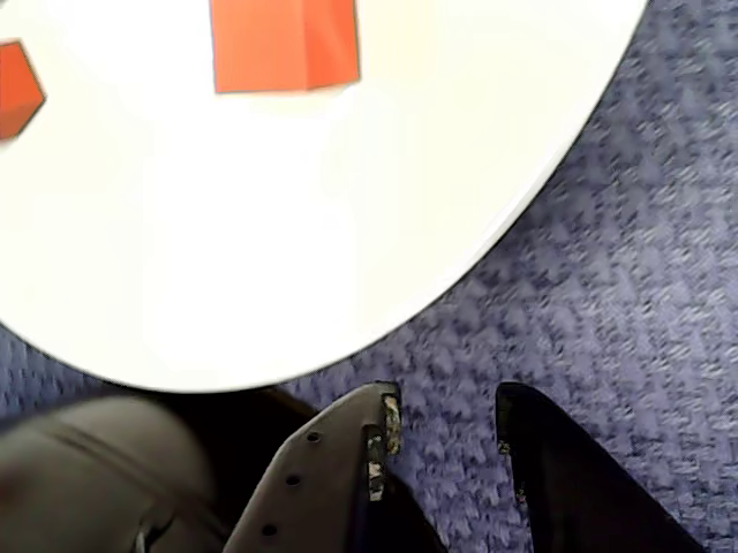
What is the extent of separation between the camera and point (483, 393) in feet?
0.485

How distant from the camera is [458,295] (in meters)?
0.144
